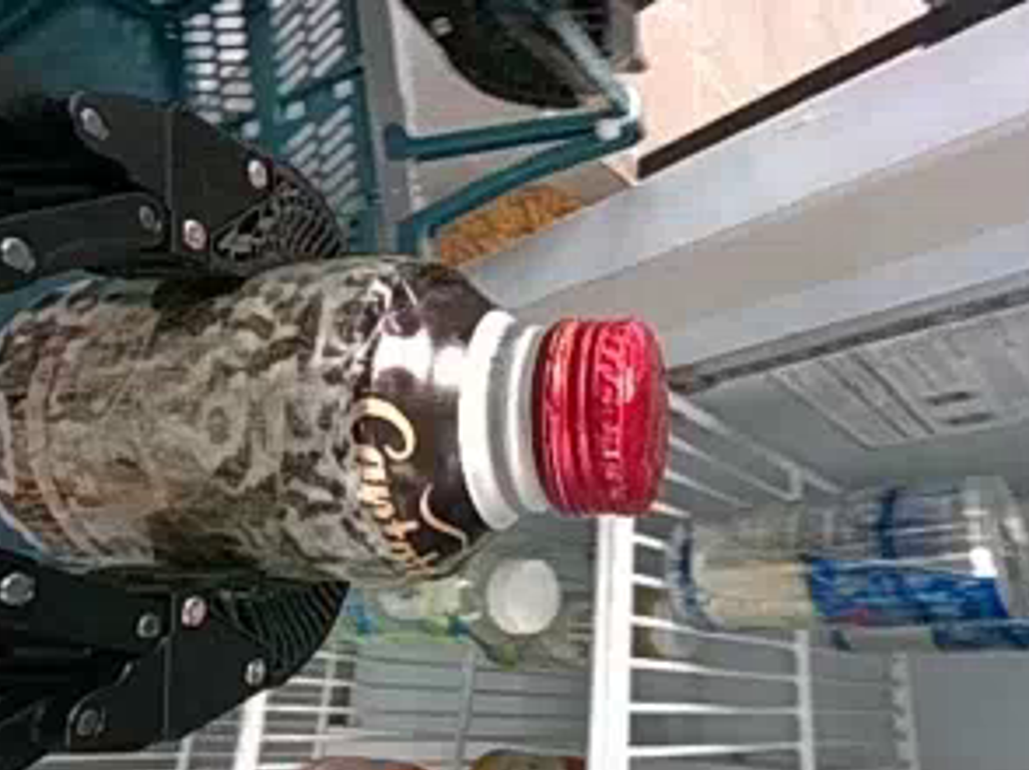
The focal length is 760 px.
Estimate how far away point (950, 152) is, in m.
0.222
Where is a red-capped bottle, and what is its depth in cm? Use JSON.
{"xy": [316, 421], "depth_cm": 12.3}
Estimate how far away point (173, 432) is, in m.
0.133
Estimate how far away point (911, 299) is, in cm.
29.4
